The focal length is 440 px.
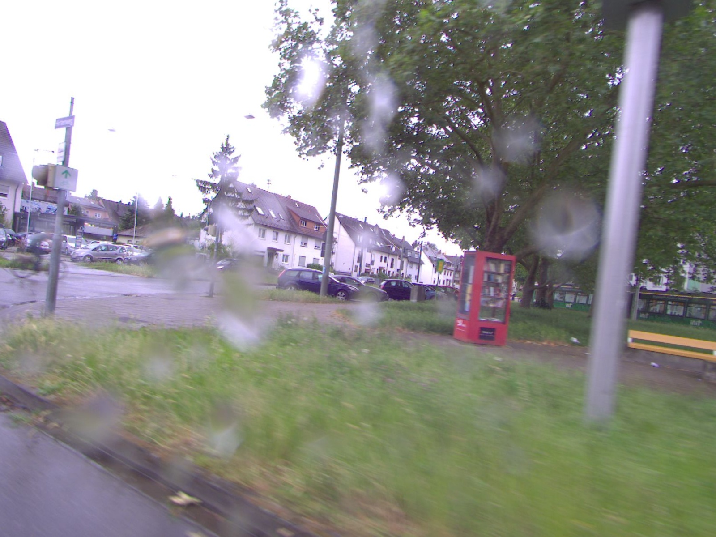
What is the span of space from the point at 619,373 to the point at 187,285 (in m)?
20.6

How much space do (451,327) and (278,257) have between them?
170ft

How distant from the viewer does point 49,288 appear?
1331cm

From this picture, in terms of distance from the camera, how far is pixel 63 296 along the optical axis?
12213mm

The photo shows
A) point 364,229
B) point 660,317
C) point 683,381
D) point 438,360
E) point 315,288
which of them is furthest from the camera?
point 364,229

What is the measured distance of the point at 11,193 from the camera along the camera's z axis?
4722 centimetres

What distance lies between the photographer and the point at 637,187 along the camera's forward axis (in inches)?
159

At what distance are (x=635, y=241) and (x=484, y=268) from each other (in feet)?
22.2

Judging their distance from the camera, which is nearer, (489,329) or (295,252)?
(489,329)

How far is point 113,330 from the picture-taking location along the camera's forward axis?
264 inches

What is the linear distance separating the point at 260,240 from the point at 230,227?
9.07m

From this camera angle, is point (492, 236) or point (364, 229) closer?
point (492, 236)

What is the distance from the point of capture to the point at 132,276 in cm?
2186

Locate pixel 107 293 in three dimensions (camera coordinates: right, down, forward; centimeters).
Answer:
(-842, 81, 1440)

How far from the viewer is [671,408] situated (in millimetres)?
4787

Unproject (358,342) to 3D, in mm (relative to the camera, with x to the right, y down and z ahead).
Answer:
(-10, 1180, 7289)

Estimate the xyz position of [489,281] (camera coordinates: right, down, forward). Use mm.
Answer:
(3208, 306, 11017)

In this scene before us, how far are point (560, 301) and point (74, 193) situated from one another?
53795mm

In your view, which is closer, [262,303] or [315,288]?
[262,303]

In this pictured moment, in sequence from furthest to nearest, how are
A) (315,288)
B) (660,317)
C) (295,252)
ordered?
(295,252) → (660,317) → (315,288)

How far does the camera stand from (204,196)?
161 feet

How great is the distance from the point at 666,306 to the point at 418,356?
4329cm

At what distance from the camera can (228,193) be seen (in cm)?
5086
